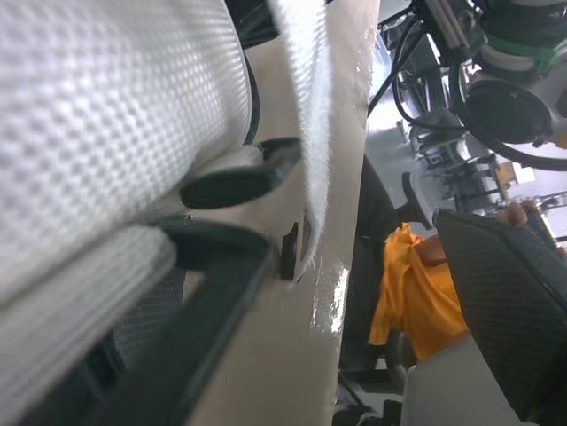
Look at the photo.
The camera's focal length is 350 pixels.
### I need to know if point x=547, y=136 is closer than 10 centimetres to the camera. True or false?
False.

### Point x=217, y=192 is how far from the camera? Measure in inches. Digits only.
2.6

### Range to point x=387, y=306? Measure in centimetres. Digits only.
92.1

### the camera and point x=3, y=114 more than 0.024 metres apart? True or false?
True.

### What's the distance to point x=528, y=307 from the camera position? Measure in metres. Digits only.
0.062

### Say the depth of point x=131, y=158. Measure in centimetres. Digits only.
6.0

